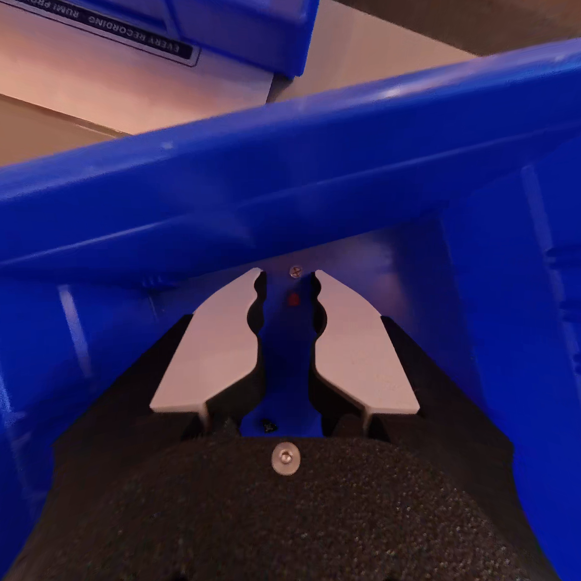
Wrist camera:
(1) Does the surface at <512, 233> fall at a range of less than 5 cm from the camera? (Y/N)
Solution: N
(2) Is the surface at <465, 409> set back farther from the camera than the surface at <275, 320>? (Y/N)
Solution: N
(3) What's the 3D distance the surface at <276, 9> to the surface at <465, 409>, in cm?
Solution: 15.6
(4) Looking at this photo, would you say the surface at <458, 173> is nearer to the camera than the surface at <229, 546>? (Y/N)
Solution: N
(5) Can you tell how far the surface at <206, 34> is from the camera, in cm?
Solution: 11.6
(6) Give an estimate of the distance between the surface at <458, 173> and the surface at <206, 34>. Report lengths in cm.
Solution: 13.1
